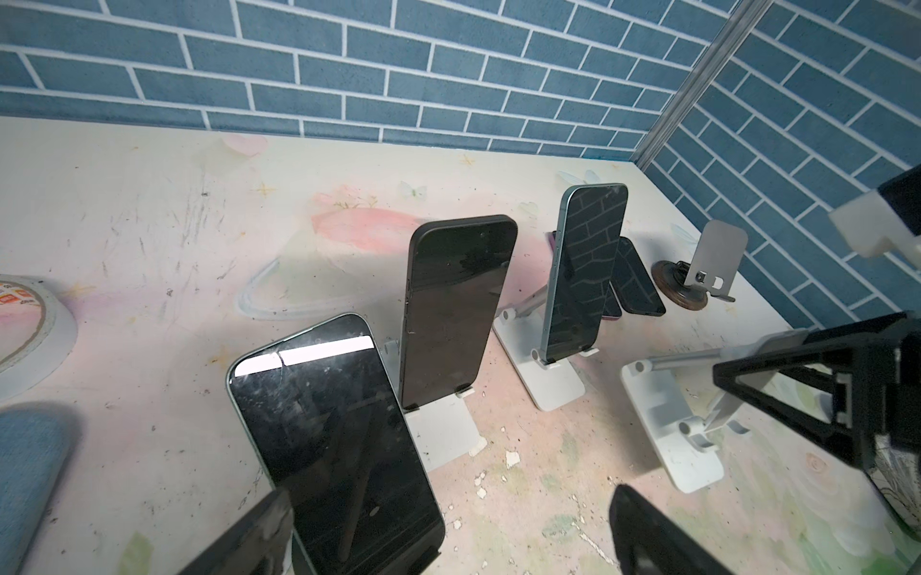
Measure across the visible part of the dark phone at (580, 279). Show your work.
Actual size ≈ 14.7 cm
Edge pixels: (567, 356), (597, 185)
Size in the image = √((597 - 567)² + (356 - 185)²) = 174 px
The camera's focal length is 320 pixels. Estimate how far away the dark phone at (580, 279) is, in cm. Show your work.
Distance = focal length · actual size / size in the image = 320 · 14.7 / 174 = 27.0 cm
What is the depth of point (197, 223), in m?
0.349
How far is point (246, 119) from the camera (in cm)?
47.2
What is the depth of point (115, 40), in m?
0.370
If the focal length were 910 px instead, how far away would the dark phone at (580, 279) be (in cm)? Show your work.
Distance = focal length · actual size / size in the image = 910 · 14.7 / 174 = 76.9 cm
